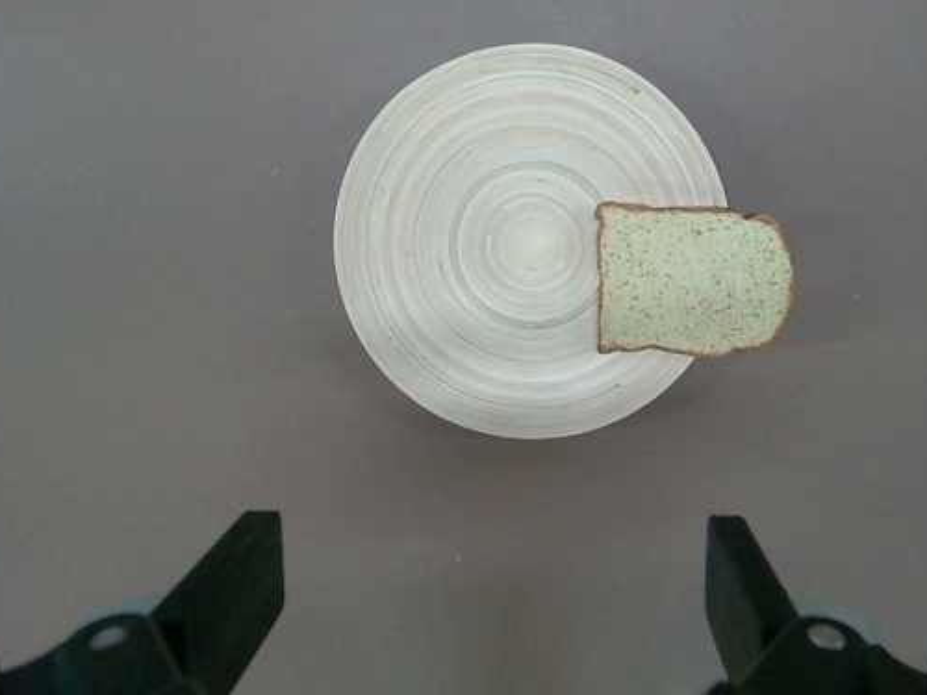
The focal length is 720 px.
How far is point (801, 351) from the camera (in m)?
0.582
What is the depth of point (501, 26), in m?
0.548
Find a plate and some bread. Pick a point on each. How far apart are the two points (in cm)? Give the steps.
Plate: at (477, 176), depth ≈ 55.2 cm
Bread: at (696, 278), depth ≈ 52.0 cm
Gap across the image ≈ 17.9 cm
Depth gap = 55.2 − 52.0 = 3.2 cm
Straight-line distance = √(gap across the image² + depth gap²) = √(17.9² + 3.2²) = 18.2 cm
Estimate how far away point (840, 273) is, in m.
0.572
